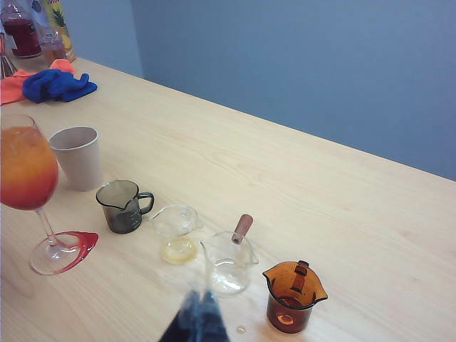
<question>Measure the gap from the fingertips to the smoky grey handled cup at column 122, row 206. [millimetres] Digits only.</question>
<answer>402</answer>
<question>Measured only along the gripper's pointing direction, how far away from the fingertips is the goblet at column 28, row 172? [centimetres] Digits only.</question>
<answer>23</answer>
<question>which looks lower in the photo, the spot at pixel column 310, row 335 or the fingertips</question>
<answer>the spot at pixel column 310, row 335</answer>
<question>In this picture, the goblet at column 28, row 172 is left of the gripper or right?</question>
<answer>left</answer>
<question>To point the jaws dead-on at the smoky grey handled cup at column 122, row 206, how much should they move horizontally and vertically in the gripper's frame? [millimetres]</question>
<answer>left: 155 / down: 209</answer>
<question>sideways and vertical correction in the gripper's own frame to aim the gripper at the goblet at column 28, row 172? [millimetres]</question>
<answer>left: 213 / down: 102</answer>
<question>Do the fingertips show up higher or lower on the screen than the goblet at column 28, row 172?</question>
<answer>lower</answer>
